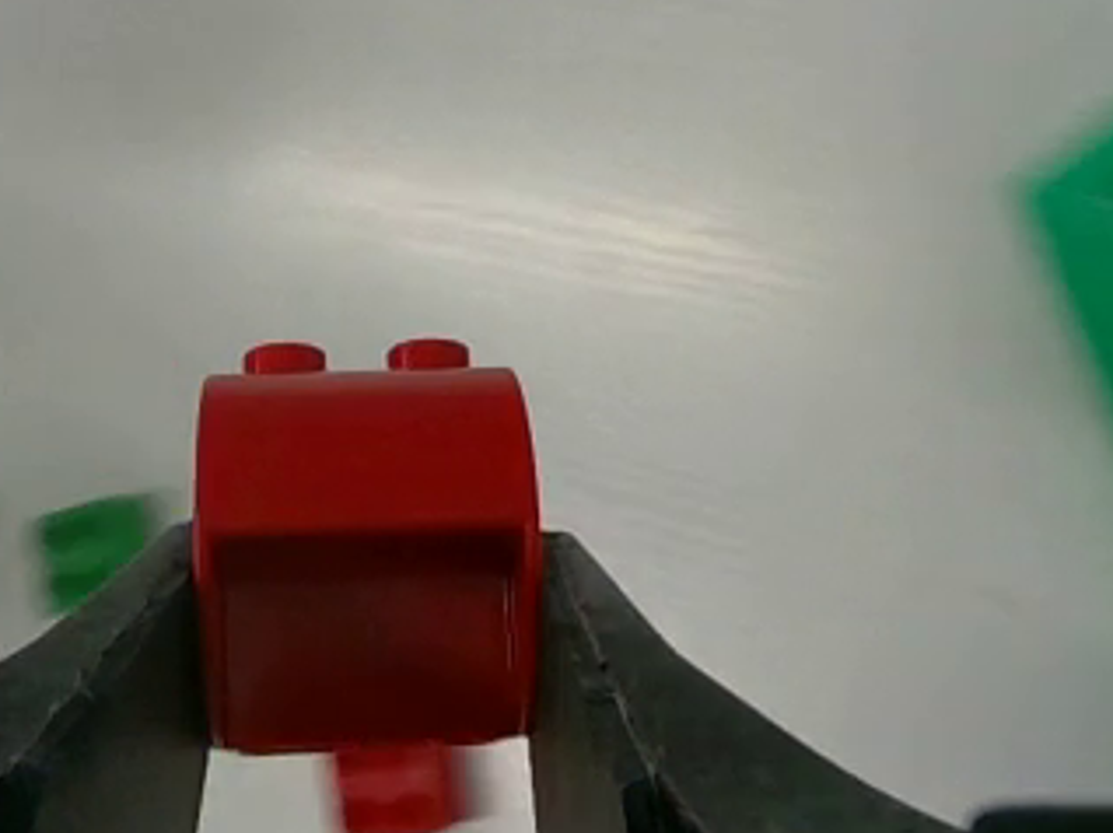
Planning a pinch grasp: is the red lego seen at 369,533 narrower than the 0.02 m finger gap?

no

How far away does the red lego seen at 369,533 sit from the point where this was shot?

That's 0.125 m.

